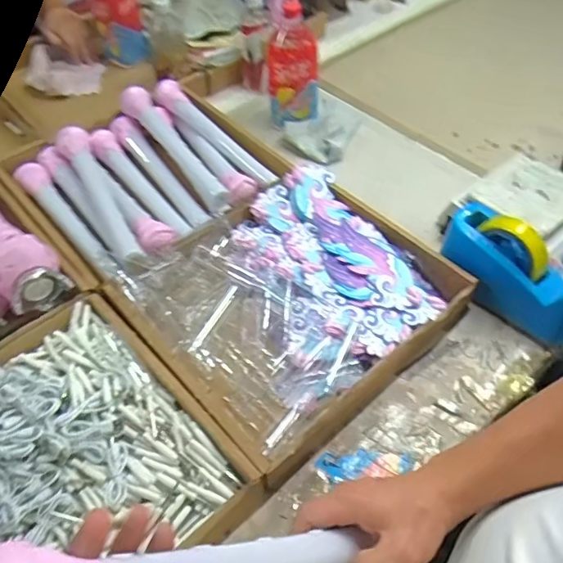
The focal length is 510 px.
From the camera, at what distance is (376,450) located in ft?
1.953

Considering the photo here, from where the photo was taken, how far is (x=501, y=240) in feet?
2.151

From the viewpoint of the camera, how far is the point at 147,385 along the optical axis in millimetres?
597

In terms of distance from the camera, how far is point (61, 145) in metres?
0.847

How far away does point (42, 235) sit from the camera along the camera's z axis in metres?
0.741

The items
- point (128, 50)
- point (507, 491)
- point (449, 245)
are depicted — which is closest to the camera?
point (507, 491)

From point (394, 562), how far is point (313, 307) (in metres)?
0.373

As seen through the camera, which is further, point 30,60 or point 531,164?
point 30,60

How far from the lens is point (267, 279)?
0.678 meters

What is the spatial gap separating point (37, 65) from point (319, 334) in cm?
88.1

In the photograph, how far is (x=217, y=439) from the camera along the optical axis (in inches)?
21.77

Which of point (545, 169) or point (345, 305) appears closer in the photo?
point (345, 305)

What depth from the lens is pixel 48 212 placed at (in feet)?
2.608

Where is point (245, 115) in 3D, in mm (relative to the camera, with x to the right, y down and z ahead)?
(-74, -344, 1051)

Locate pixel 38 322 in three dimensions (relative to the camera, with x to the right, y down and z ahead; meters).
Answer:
(-0.315, 0.054, 0.656)

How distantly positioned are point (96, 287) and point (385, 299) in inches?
15.29

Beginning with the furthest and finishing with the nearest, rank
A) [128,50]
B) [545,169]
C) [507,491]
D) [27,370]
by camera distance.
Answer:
[128,50]
[545,169]
[27,370]
[507,491]

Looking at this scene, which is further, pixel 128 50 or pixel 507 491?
pixel 128 50

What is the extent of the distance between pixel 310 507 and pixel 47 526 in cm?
32.7

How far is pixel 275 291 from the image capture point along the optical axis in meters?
0.675

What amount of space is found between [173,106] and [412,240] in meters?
0.501

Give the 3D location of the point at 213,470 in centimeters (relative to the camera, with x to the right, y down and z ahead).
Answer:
(-7.5, 20.6, 55.4)

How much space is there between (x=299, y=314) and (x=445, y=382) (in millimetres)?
205
